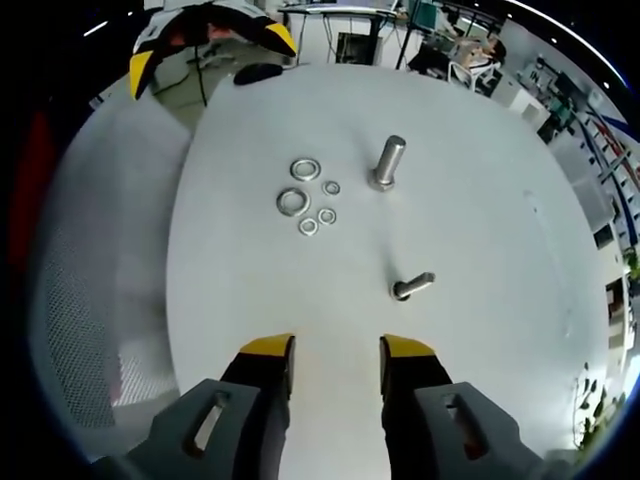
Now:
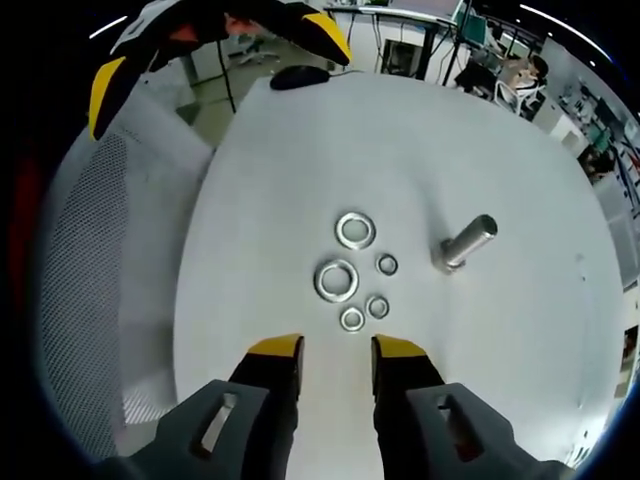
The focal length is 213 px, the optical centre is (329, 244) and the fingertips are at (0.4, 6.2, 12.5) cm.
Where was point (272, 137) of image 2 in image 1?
[239, 119]
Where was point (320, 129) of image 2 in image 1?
[276, 109]
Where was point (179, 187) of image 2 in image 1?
[165, 167]
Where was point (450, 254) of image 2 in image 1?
[379, 173]
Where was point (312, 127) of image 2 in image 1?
[269, 109]
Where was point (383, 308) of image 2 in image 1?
[332, 216]
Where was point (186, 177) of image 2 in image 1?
[170, 158]
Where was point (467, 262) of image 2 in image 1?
[396, 180]
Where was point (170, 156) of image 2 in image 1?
[156, 143]
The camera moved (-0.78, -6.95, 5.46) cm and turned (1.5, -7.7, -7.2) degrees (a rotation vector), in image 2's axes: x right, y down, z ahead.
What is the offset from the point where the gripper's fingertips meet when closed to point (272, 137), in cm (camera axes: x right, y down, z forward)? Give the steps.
Same point in image 1: (239, 119)
Lens distortion: too large to triangulate
Estimated depth ≈ 24.0 cm
Right of the camera ≈ -7.3 cm
Down from the camera ≈ -13.7 cm
From the fingertips = (right, down, depth) - fingertips = (-7.3, -13.7, 24.0) - (0.4, 6.2, 12.5) = (-7.7, -19.9, 11.5) cm
Between the fingers? no
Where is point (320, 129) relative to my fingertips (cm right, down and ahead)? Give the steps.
Same point in image 1: (276, 109)
Lens distortion: too large to triangulate
Estimated depth ≈ 24.5 cm
Right of the camera ≈ -1.2 cm
Down from the camera ≈ -14.8 cm
From the fingertips = (right, down, depth) - fingertips = (-1.2, -14.8, 24.5) - (0.4, 6.2, 12.5) = (-1.6, -21.0, 12.0) cm
Between the fingers? no
